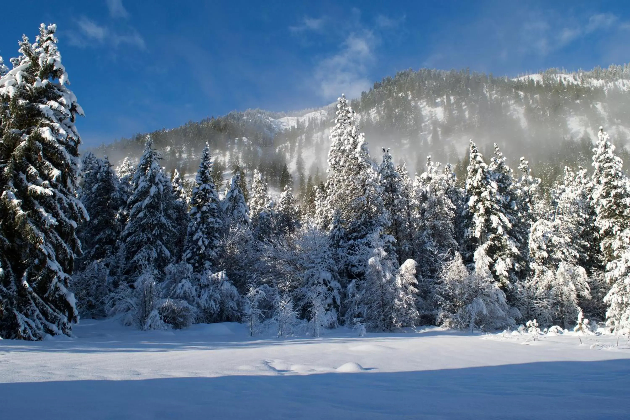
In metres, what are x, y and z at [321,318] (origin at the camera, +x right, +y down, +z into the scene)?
(0.35, 5.94, 19.08)

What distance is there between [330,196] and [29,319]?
20416 mm

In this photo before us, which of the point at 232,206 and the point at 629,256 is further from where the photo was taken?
the point at 232,206

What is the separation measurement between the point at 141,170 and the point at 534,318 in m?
32.1

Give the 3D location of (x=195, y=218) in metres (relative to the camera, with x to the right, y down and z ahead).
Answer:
(-9.80, 0.66, 28.55)

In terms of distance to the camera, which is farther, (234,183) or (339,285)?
(234,183)

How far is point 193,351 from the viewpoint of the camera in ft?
26.3

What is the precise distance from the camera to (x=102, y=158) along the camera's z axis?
34188 mm

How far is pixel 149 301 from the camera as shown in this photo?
18.3m

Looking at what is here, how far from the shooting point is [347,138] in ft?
92.1

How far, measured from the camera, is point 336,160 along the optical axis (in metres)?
28.3

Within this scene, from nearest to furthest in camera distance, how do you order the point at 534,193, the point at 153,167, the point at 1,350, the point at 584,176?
the point at 1,350 → the point at 153,167 → the point at 584,176 → the point at 534,193

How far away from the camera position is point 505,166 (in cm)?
3150

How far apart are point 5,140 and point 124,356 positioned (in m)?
11.2

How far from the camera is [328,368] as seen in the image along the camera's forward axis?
5.98 m

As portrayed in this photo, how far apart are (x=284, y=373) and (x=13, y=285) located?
1195cm

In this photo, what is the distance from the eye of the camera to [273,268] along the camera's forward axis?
26969 mm

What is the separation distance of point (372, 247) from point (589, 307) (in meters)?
19.6

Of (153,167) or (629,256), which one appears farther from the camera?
(153,167)

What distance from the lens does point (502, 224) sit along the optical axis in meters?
27.6

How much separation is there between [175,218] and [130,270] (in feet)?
23.1

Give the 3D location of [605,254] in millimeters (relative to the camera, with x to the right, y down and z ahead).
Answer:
(21167, 3267, 25391)

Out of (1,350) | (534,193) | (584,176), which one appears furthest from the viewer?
(534,193)
